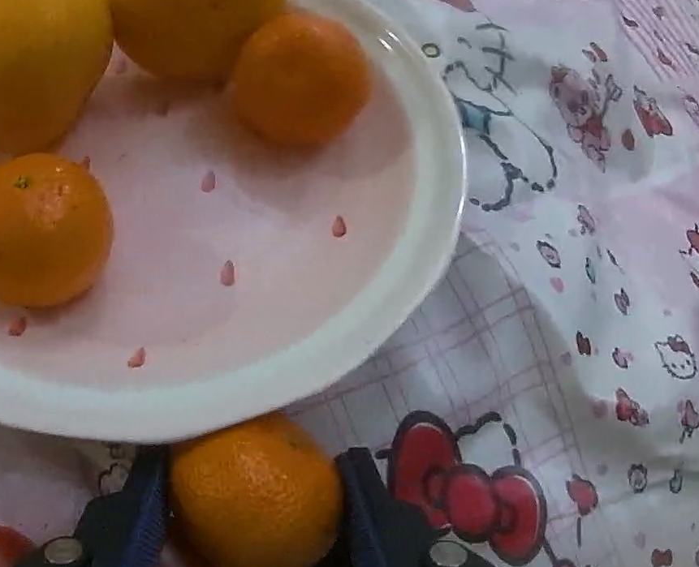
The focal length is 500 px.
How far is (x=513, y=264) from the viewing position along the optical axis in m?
0.153

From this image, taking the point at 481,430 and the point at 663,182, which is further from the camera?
the point at 663,182

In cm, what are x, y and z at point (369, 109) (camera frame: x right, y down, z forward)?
(0.9, -6.2, 17.1)

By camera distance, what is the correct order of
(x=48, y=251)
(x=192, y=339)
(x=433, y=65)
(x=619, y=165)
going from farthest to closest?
(x=619, y=165)
(x=433, y=65)
(x=192, y=339)
(x=48, y=251)

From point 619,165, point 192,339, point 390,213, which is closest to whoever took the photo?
point 192,339

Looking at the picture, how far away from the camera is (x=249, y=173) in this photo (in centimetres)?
16.0

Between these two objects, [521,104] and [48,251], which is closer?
[48,251]

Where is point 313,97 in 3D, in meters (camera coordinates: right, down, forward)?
(-0.009, -0.056, 0.144)

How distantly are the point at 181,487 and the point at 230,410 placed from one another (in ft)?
0.066

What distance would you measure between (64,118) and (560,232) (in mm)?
167

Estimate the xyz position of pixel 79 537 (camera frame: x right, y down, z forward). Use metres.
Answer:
(-0.046, 0.045, 0.070)

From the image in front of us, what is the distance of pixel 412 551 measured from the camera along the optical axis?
78 millimetres

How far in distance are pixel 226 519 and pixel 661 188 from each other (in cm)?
24.2

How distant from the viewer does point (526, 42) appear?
202 millimetres

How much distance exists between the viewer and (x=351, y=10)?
0.579 feet

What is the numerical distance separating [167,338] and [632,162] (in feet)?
0.738

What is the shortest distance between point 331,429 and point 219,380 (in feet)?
0.134

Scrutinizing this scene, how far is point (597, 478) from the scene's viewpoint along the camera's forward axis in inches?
5.58

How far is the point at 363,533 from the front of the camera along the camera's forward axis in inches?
3.36

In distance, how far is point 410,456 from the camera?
0.137 meters

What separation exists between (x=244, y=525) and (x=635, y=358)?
5.47 inches

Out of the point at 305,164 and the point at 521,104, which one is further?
the point at 521,104

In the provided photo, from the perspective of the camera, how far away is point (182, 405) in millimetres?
100
